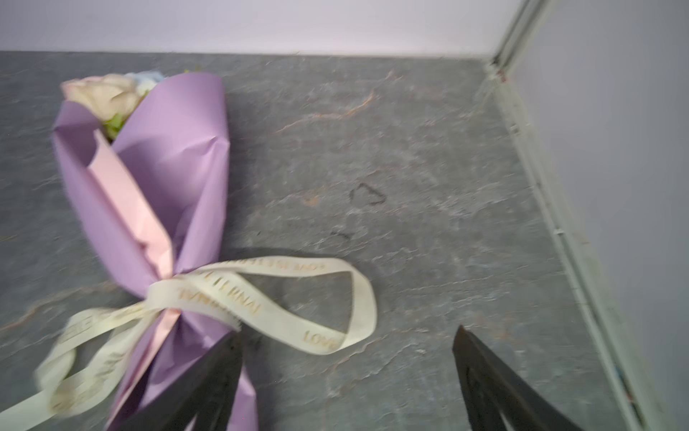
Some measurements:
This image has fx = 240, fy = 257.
| the bouquet horizontal side vs hand | Left. |
| the cream lettered ribbon horizontal side vs hand | Left. |
| the bouquet distance along gripper axis | 20 cm. |
| the bouquet vertical offset from gripper line, tool frame | Up 3 cm. |
